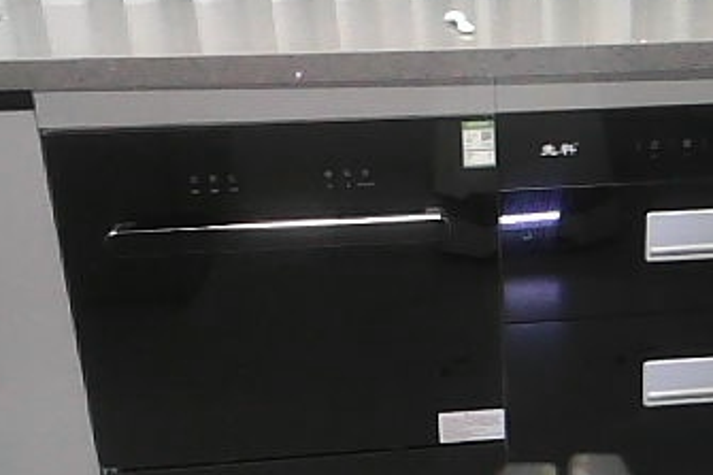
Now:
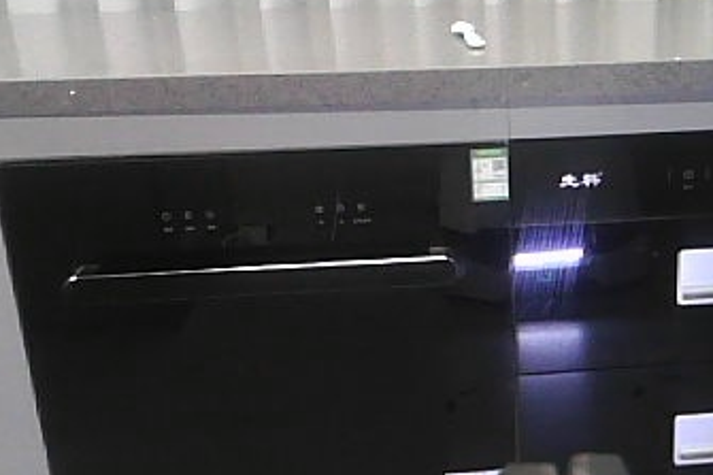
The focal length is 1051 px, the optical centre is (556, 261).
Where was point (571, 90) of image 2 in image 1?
[550, 69]
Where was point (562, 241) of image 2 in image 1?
[543, 204]
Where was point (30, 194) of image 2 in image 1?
[75, 160]
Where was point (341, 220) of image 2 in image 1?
[348, 184]
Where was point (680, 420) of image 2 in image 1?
[648, 366]
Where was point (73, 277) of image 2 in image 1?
[112, 233]
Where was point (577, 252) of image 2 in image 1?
[556, 213]
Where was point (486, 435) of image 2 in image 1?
[475, 378]
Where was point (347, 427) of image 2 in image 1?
[352, 369]
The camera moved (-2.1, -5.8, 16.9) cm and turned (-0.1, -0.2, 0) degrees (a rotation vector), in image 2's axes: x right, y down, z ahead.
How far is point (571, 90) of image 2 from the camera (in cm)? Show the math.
Match in image 1: (550, 69)
Lens distortion: small
Without the rotation = (550, 69) rotated by (0.1, 0.2, 0) degrees = (554, 67)
Parallax in y = 67 − 90 = -23 px
Pixels from centre = 67 − 261 = -194 px
Depth = (focal length × move down − pixels from centre × move ahead) ÷ parallax = (1051 × (-5.8) − (-194) × 16.9) ÷ (-23) = (-6095.8 − (-3278.6)) ÷ (-23) = -2817.2 ÷ (-23) = 122.5 cm
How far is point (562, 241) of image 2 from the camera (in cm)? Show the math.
Match in image 1: (543, 204)
Lens distortion: small
Without the rotation = (543, 204) rotated by (0.1, 0.2, 0) degrees = (547, 202)
Parallax in y = 202 − 241 = -39 px
Pixels from centre = 202 − 261 = -59 px
Depth = (focal length × move down − pixels from centre × move ahead) ÷ parallax = (1051 × (-5.8) − (-59) × 16.9) ÷ (-39) = (-6095.8 − (-997.1)) ÷ (-39) = -5098.7 ÷ (-39) = 130.7 cm
